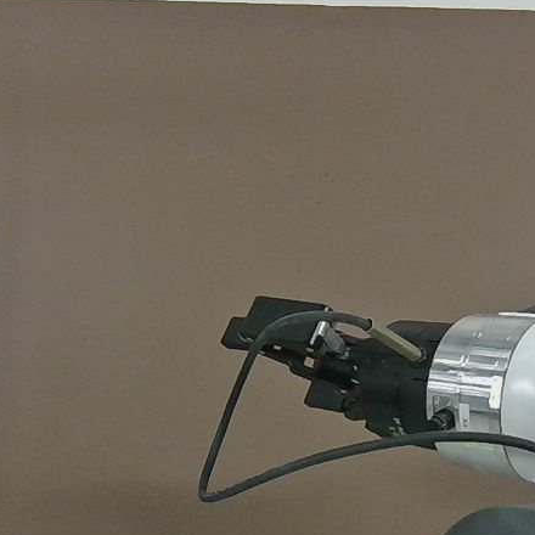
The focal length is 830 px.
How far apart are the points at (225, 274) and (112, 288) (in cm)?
12.2
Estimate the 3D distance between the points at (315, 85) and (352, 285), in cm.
23.0
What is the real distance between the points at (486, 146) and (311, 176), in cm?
19.6
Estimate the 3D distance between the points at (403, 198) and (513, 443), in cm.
53.4
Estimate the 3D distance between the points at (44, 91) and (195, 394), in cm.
37.7
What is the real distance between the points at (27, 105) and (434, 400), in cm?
66.9
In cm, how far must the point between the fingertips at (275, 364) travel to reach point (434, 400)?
17.9
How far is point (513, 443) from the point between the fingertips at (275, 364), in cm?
23.5
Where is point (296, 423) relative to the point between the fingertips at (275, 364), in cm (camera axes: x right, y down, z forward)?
0.6, 7.3, 26.3
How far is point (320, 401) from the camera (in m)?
0.617
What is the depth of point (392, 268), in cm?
89.5
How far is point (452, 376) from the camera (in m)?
0.443
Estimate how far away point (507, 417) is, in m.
0.421
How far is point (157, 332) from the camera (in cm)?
88.4
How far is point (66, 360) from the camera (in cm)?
87.8
